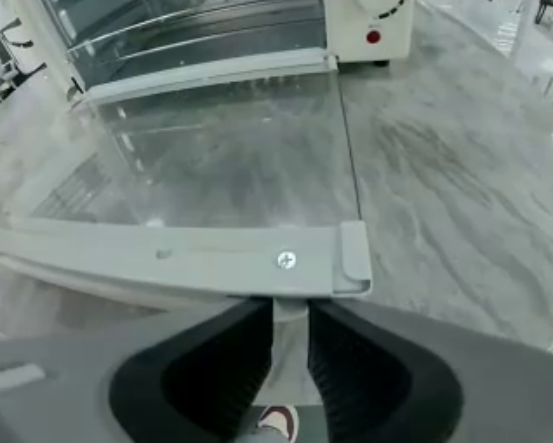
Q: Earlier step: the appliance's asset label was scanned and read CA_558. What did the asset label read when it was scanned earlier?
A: CA_558
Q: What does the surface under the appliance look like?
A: It is a grey surface with a streaky, marble-like pattern.
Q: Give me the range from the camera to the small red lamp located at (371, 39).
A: about 0.194m
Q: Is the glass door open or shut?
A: The glass door is open.
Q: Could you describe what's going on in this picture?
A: A gripper with black fingers is at the edge of a glass door that has a pale frame, on what looks like a small oven. The door is lowered, and a control panel with a red round part is visible beside it. A shoe can be seen at the bottom of the view.
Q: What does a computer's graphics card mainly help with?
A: Drawing images on the screen
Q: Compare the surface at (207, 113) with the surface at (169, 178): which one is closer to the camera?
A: the surface at (169, 178)
